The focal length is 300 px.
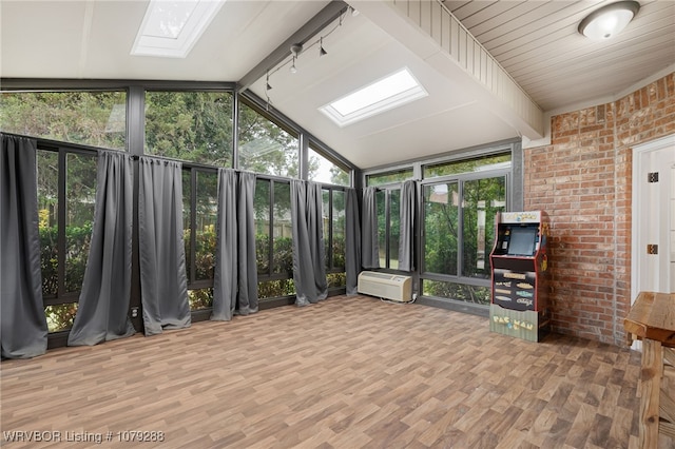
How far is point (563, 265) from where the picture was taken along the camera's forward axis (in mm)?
3652

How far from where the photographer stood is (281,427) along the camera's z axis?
191 centimetres

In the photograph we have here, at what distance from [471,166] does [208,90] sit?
13.3ft

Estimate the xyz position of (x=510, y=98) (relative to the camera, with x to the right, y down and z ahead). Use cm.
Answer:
(175, -127, 305)

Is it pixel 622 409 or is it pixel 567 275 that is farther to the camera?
pixel 567 275

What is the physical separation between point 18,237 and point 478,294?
18.3 ft

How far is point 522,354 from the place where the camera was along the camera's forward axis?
304 centimetres

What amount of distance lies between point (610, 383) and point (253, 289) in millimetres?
4052

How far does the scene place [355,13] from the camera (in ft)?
9.11

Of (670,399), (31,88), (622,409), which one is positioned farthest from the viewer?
(31,88)

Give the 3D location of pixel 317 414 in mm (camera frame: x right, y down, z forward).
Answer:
(-132, 1284, 2039)

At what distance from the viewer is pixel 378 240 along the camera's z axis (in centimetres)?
585

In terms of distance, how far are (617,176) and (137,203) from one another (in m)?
5.53

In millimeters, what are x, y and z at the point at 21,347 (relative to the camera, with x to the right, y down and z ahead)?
(-3060, 1190, 2928)

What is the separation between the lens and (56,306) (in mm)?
3301

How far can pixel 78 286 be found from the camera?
337cm

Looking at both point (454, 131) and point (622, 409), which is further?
point (454, 131)

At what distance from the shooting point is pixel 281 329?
151 inches

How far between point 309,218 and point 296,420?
358 centimetres

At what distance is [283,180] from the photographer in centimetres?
503

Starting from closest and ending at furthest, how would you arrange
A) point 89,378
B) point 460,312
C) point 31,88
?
1. point 89,378
2. point 31,88
3. point 460,312

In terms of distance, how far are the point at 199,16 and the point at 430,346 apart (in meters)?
3.98
